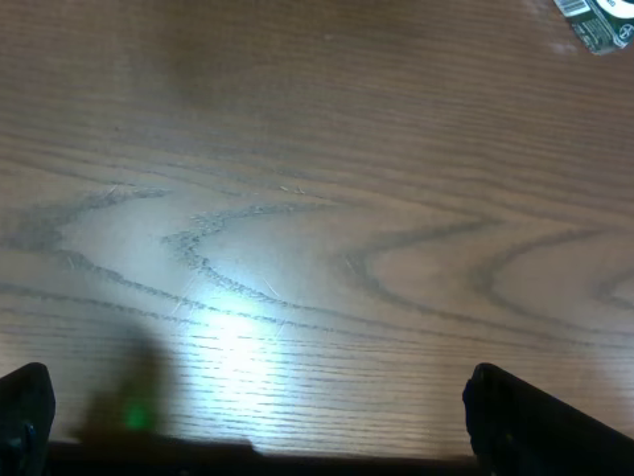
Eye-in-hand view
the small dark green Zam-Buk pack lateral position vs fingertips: Right 8 inches.
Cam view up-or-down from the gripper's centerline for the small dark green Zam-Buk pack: Up.
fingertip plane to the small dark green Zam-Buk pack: 8 inches.
